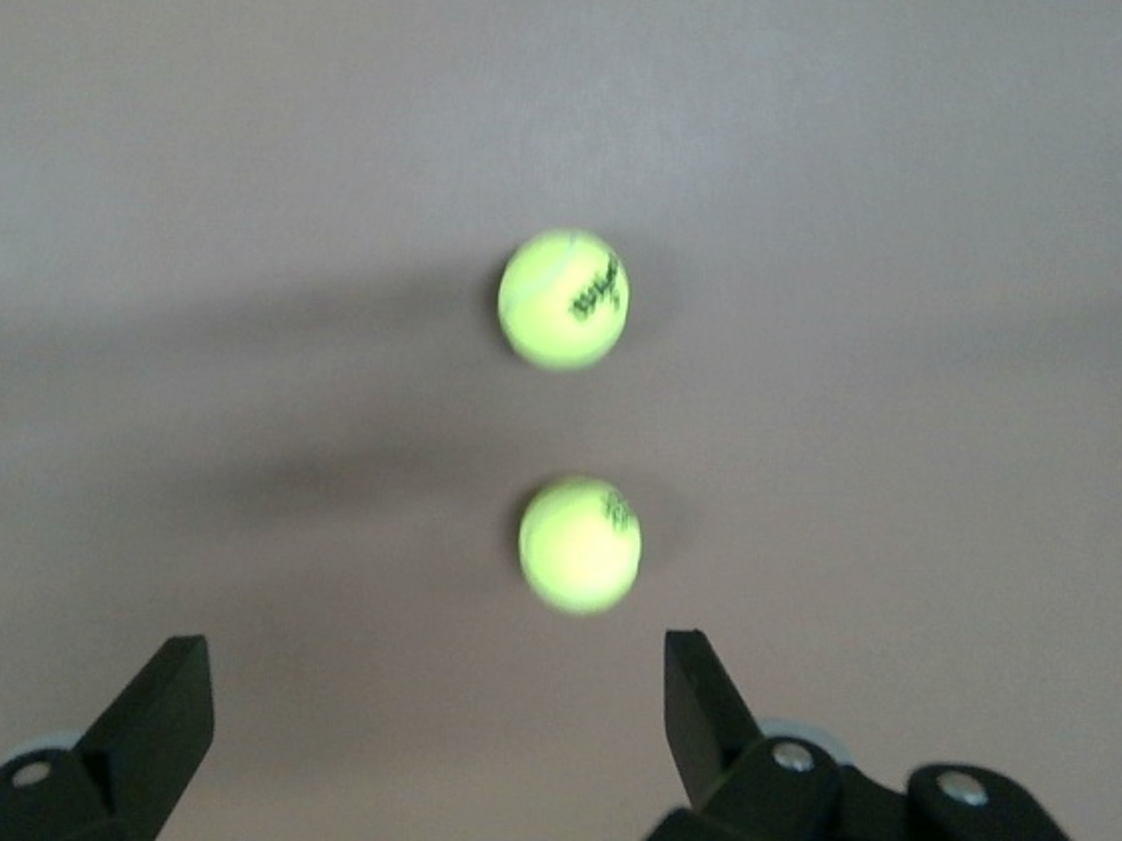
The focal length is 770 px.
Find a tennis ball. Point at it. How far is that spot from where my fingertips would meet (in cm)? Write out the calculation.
Where the fingertips would meet: at (438, 646), depth ≈ 16.4 cm
Tennis ball: at (566, 291), depth ≈ 37.7 cm
Forward = object depth - fingertip depth = 37.7 - 16.4 = 21.3 cm
Right of the fingertips ≈ 4.9 cm
Down from the fingertips ≈ -9.6 cm
Straight-line distance = √(forward² + right² + down²) = √(21.3² + 4.9² + (-9.6)²) = 23.9 cm
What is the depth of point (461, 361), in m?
0.45
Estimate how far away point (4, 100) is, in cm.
42.0
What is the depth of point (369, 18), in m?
0.41
